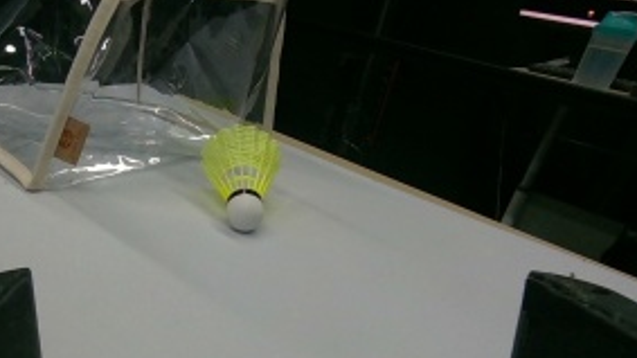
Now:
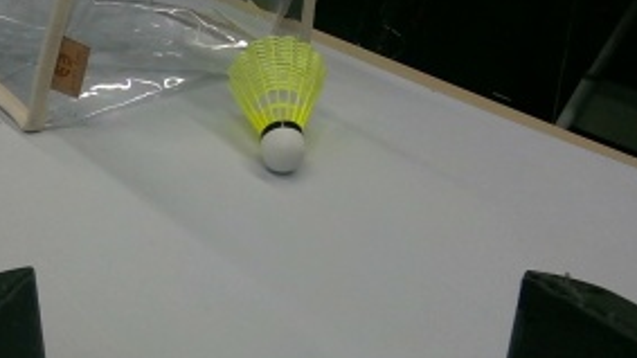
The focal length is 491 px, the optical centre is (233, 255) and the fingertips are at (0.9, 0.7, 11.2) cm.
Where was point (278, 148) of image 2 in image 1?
[241, 209]
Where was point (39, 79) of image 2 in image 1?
[45, 147]
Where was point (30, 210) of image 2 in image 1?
[30, 246]
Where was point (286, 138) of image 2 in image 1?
[248, 202]
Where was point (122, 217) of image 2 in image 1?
[108, 255]
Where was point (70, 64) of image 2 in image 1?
[72, 138]
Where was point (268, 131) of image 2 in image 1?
[233, 197]
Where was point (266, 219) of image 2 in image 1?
[230, 264]
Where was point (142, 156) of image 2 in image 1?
[127, 213]
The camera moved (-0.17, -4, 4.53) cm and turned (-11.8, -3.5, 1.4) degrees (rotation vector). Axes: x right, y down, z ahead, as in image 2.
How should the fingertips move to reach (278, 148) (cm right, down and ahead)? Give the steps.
In image 1: (241, 209)
Lens distortion: small
Without the rotation = (241, 209) rotated by (11.8, 3.5, -1.4) degrees = (270, 103)
Shift in y = 103 - 148 = -45 px
Pixels from centre = 103 - 255 = -152 px
Depth = (focal length × move down - pixels from centre × move ahead) / shift = (491 × (-4) - (-152) × 4.53) / (-45) = (-1964 - (-688.56)) / (-45) = -1275.44 / (-45) = 28.3 cm
Right of the camera = (x - centre x) × depth / focal length = (278 - 233) × 28.3 / 491 = 2.6 cm
Down from the camera = (y - centre y) × depth / focal length = (148 - 255) × 28.3 / 491 = -6.2 cm
From the fingertips = (right, down, depth) - fingertips = (2.6, -6.2, 28.3) - (0.9, 0.7, 11.2) = (1.7, -6.9, 17.1) cm
If I closed now, would that point be between the fingertips? no
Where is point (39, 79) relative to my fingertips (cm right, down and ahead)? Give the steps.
In image 1: (45, 147)
Lens distortion: small
Without the rotation = (45, 147) rotated by (11.8, 3.5, -1.4) degrees = (63, 43)
Shift in y = 43 - 79 = -36 px
Pixels from centre = 43 - 255 = -212 px
Depth = (focal length × move down - pixels from centre × move ahead) / shift = (491 × (-4) - (-212) × 4.53) / (-36) = (-1964 - (-960.36)) / (-36) = -1003.64 / (-36) = 27.9 cm
Right of the camera = (x - centre x) × depth / focal length = (39 - 233) × 27.9 / 491 = -11.0 cm
Down from the camera = (y - centre y) × depth / focal length = (79 - 255) × 27.9 / 491 = -10.0 cm
From the fingertips = (right, down, depth) - fingertips = (-11.0, -10.0, 27.9) - (0.9, 0.7, 11.2) = (-11.9, -10.7, 16.7) cm
If I closed now, would that point be between the fingertips? no
